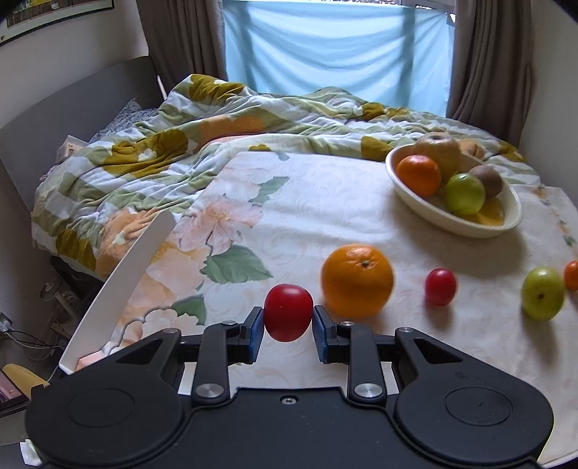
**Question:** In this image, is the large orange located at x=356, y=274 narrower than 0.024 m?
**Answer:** No.

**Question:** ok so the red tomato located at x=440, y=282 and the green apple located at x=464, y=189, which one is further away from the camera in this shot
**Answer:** green apple

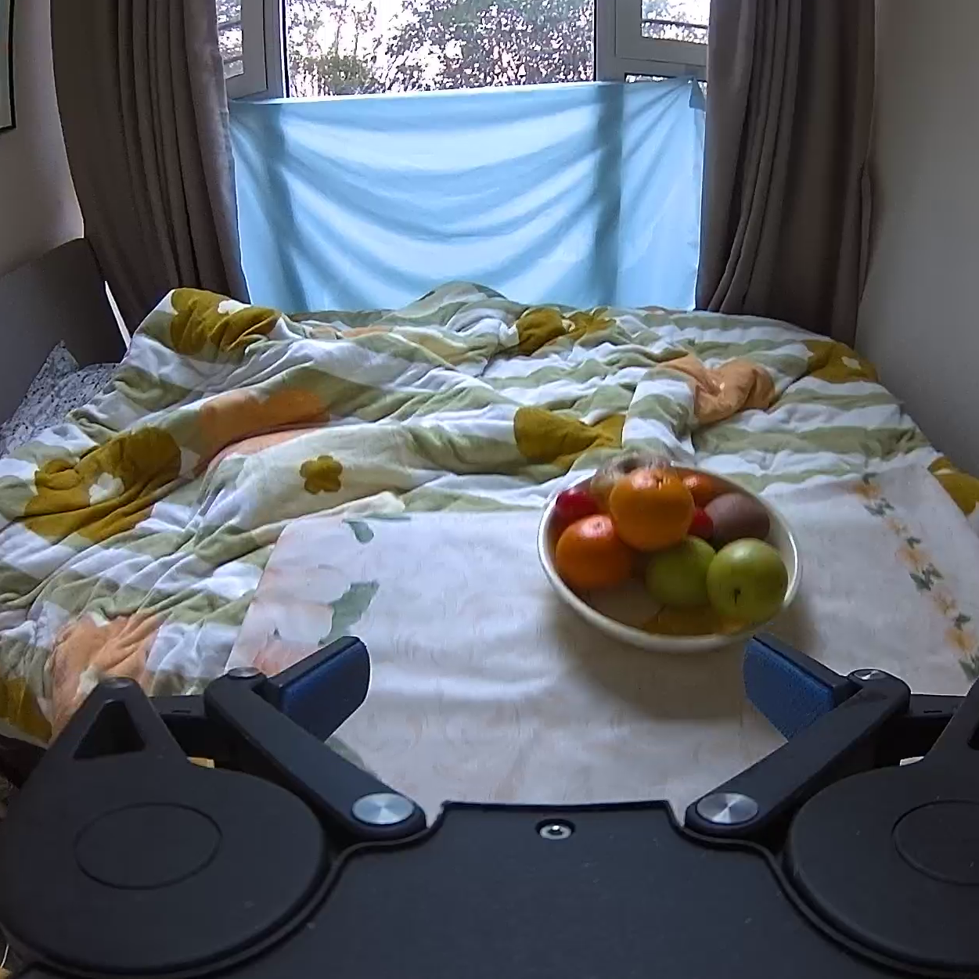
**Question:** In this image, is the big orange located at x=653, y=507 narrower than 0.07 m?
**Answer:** Yes.

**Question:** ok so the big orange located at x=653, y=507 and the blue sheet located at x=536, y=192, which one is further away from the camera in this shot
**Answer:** blue sheet

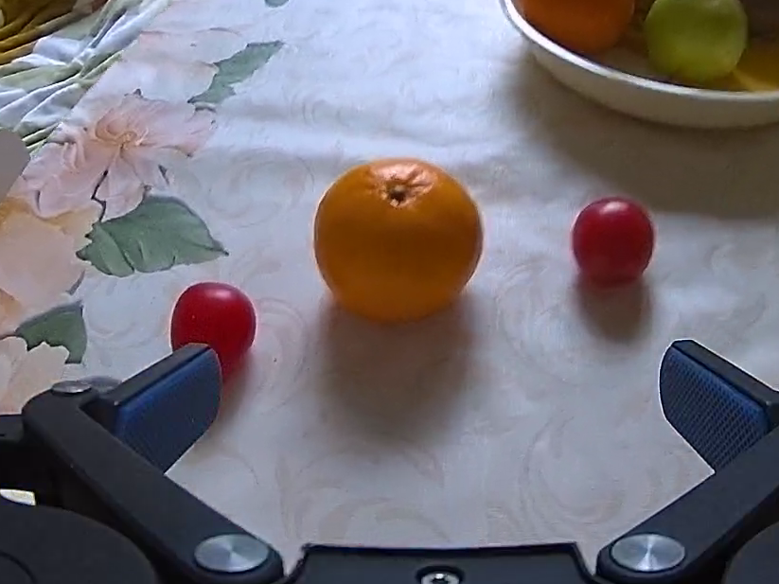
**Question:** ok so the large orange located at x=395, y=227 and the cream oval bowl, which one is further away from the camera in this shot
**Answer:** cream oval bowl

